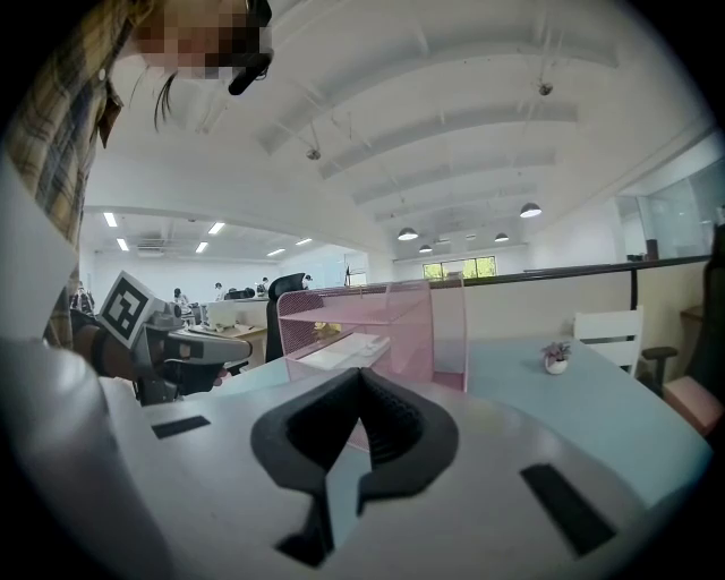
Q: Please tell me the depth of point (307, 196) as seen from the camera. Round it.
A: About 11 ft
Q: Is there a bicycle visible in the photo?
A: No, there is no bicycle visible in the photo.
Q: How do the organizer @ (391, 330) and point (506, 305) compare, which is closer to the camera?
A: The organizer @ (391, 330)
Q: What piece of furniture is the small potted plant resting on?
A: The small potted plant is on the light blue desk.
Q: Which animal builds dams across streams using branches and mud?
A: The beaver
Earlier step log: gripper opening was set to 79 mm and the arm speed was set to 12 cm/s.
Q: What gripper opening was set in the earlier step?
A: 79 mm
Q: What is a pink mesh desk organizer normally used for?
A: It is normally used for holding and sorting papers, files and other desk items.
